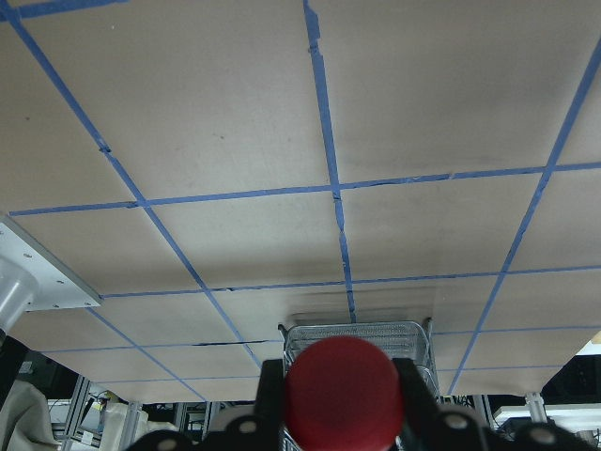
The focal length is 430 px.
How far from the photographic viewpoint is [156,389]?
122.8cm

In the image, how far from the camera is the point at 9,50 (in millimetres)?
370

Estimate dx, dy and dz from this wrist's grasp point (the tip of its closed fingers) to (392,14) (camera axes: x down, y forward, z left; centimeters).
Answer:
(-22.3, 18.0, -5.7)

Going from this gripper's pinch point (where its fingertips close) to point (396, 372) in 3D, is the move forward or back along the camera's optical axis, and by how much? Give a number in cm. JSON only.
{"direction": "back", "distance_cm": 2.5}

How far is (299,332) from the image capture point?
0.832 meters

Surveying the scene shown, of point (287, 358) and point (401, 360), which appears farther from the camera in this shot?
point (287, 358)

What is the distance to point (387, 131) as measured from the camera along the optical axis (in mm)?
438

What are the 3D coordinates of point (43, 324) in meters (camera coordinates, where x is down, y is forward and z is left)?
(0.198, 0.859, 0.518)

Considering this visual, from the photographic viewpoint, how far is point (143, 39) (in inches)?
14.24

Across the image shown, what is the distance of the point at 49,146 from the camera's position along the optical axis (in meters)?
0.463

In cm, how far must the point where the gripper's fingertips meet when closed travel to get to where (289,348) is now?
71.9

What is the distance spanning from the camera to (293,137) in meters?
0.448

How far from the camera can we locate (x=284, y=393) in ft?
0.446

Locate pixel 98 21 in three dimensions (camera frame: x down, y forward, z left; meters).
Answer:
(-0.164, 0.348, 0.166)

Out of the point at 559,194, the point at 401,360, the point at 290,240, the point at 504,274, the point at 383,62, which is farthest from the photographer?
the point at 504,274

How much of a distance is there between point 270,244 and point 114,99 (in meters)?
0.283

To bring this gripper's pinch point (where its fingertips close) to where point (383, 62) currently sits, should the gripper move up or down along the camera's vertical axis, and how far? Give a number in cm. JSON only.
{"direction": "up", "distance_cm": 19.9}

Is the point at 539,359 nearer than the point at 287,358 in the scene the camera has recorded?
No

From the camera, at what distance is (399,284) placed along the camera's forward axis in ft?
2.299

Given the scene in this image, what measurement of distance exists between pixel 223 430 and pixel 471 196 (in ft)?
1.550

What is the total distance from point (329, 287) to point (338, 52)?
0.428 meters

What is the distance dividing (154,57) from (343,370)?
1.107 ft

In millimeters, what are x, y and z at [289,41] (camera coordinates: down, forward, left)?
(-152, 361, 12)

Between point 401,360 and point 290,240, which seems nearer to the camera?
point 401,360

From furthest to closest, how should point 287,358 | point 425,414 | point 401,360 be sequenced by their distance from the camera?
point 287,358, point 401,360, point 425,414

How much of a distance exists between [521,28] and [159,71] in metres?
0.307

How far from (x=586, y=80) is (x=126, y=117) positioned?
1.411 feet
